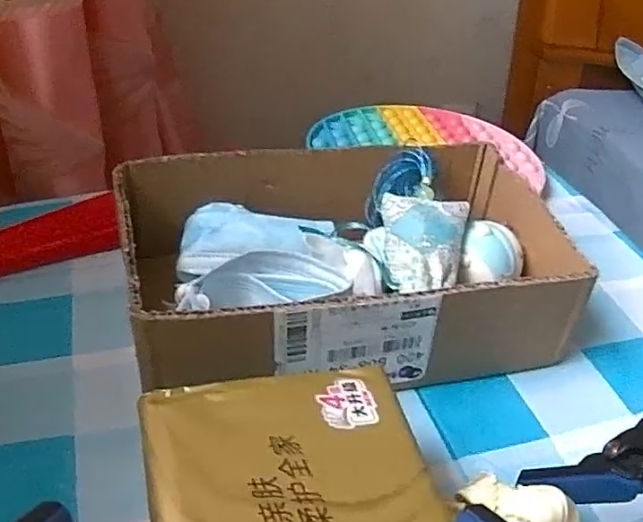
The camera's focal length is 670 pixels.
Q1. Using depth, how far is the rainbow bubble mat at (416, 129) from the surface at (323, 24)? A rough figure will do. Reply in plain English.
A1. A straight line from the rainbow bubble mat at (416, 129) to the surface at (323, 24) would be 65cm long.

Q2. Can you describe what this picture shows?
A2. An open cardboard box holding face masks and small items sits behind a gold packet with Chinese writing, with a rainbow-coloured bubble toy behind the box.

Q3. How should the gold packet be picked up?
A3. Grip it gently by its sides so the soft wrapper doesn't get crushed or torn.

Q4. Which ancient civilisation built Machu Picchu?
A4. The Inca

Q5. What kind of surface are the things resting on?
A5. A checked cloth in blue and white

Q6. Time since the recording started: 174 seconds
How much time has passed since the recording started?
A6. 174 seconds

